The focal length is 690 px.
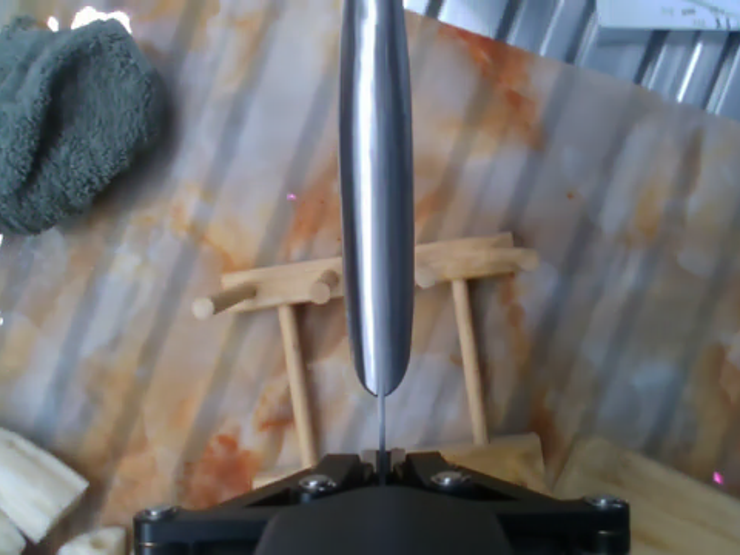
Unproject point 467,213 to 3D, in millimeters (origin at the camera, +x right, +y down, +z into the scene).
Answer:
(54, -35, 382)

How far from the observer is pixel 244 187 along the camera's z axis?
14.95 inches

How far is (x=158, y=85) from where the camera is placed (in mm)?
351

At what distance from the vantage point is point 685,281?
1.261 ft

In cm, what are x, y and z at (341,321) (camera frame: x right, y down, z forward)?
(-1.6, 2.4, 38.5)

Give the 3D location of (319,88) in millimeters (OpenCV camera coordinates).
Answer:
(-27, -102, 376)

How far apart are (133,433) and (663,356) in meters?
0.30

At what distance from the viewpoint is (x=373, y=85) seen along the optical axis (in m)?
0.15

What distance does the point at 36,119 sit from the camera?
0.32 meters

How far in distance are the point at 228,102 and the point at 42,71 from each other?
9.1cm

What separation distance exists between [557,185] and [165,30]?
0.23m

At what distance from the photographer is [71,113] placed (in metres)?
0.33

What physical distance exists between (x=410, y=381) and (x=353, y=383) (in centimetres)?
3.2

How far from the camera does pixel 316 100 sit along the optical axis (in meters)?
0.38

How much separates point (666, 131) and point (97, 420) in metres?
0.35

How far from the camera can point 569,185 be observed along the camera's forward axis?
0.38m

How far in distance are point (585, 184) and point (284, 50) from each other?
0.18m

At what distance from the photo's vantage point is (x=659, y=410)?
38.9cm
